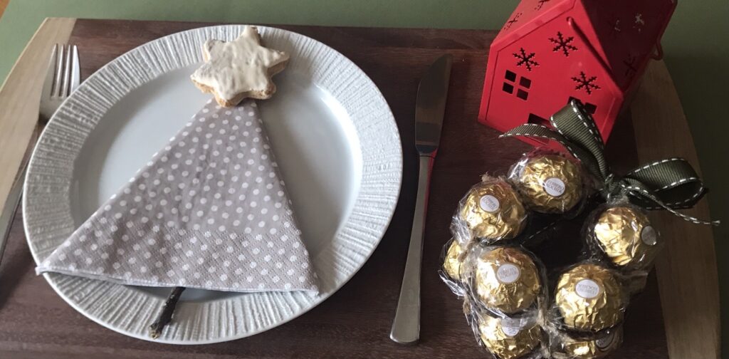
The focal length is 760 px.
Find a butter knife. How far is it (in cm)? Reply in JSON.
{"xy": [427, 155], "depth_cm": 54.9}
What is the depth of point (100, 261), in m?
0.488
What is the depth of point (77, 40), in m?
0.618
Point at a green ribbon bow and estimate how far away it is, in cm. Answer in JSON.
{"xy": [637, 182], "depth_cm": 45.2}
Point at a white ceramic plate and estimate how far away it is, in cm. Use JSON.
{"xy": [306, 148], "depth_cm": 56.3}
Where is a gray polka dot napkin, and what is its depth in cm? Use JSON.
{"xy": [198, 216], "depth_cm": 51.4}
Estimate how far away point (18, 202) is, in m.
0.532
